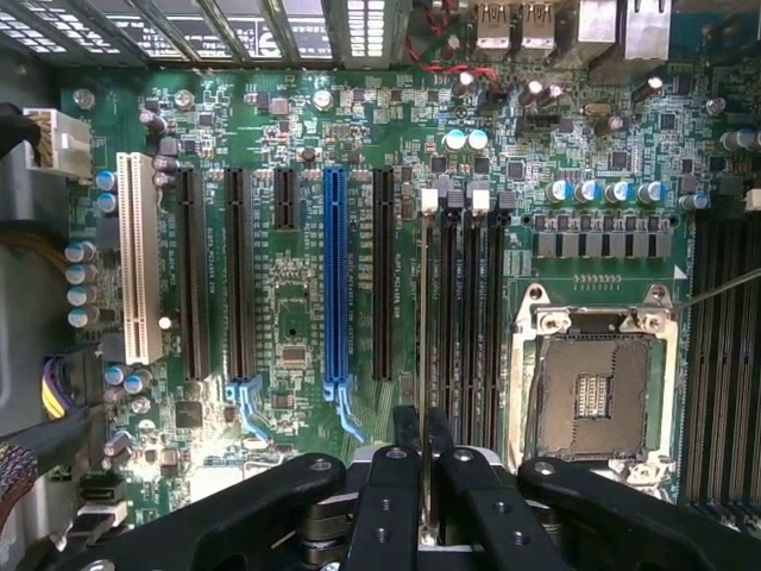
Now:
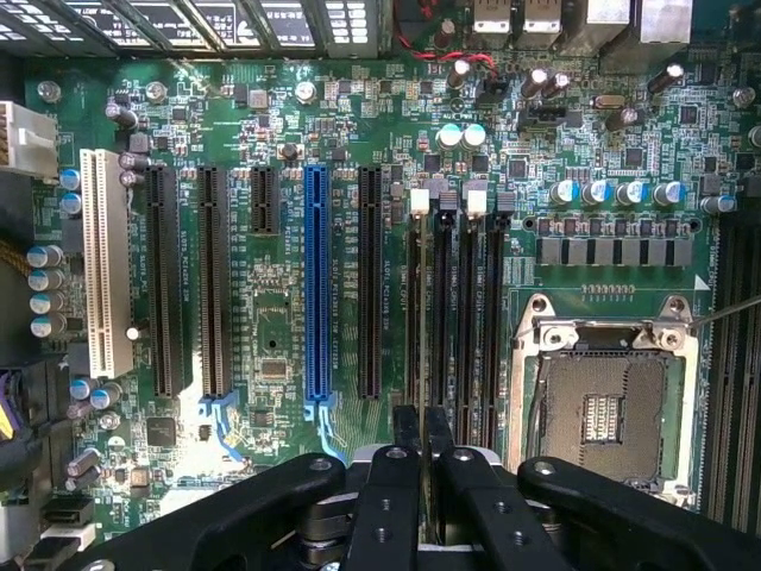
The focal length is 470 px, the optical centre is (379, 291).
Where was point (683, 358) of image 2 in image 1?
[664, 340]
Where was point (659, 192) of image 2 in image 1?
[642, 191]
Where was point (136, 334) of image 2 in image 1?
[168, 323]
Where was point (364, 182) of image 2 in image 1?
[378, 182]
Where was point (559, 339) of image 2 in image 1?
[554, 324]
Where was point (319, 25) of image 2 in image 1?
[340, 40]
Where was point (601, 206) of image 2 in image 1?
[590, 204]
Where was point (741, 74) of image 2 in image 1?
[713, 85]
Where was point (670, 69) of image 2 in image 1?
[651, 81]
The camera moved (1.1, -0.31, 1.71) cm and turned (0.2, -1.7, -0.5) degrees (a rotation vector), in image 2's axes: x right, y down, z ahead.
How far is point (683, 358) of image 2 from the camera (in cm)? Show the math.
In image 1: (664, 340)
Lens distortion: small
Corrected for the turn = (664, 340) rotated by (-0.2, 1.7, 0.5) degrees = (683, 345)
Disparity in y = 345 - 358 = -13 px
Pixels from centre = 345 - 291 = 54 px
Depth = (focal length * move down - pixels from centre * move ahead) / disparity = (470 * (-0.31) - 54 * 1.71) / (-13) = (-145.7 - 92.34) / (-13) = -238.04 / (-13) = 18.3 cm
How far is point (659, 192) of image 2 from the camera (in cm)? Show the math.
In image 1: (642, 191)
Lens distortion: small
Corrected for the turn = (642, 191) rotated by (-0.2, 1.7, 0.5) degrees = (661, 193)
Disparity in x = 661 - 659 = 2 px, too small to triangulate
Depth: about 17.9 cm
